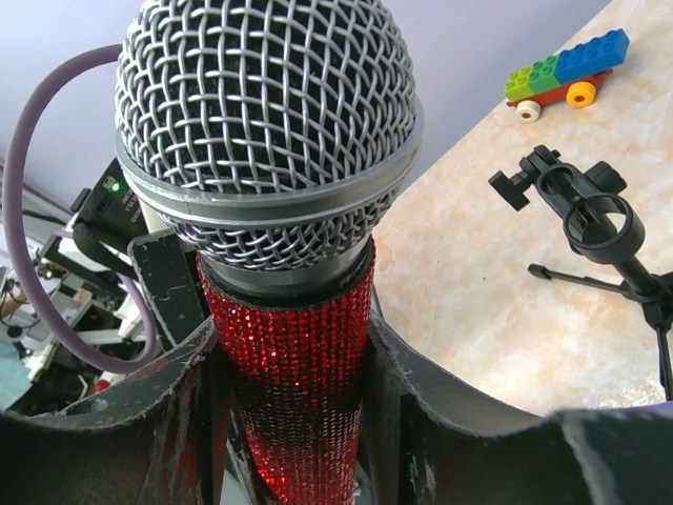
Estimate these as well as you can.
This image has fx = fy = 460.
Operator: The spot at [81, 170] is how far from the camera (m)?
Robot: 0.686
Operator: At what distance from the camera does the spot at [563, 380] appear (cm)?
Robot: 38.2
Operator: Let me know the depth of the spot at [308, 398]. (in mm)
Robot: 93
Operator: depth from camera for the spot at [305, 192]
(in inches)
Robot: 2.5
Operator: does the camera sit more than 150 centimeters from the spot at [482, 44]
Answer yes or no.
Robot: No
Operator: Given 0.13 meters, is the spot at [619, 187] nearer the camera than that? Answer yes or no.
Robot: No
